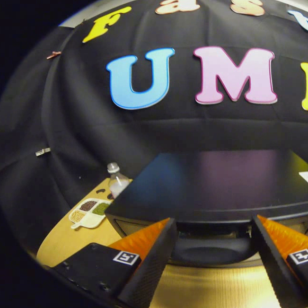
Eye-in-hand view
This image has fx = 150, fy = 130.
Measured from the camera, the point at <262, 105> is 499 millimeters away.
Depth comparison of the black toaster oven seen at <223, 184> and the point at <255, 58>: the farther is the point at <255, 58>.
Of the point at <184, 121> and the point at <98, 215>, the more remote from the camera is the point at <184, 121>.
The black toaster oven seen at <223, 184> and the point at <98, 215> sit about 422 millimeters from each other.
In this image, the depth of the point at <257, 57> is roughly 428 millimeters.
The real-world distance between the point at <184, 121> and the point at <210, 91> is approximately 178 millimeters.
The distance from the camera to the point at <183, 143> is 664 millimeters.
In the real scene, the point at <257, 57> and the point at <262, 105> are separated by 267 millimeters, point to point.
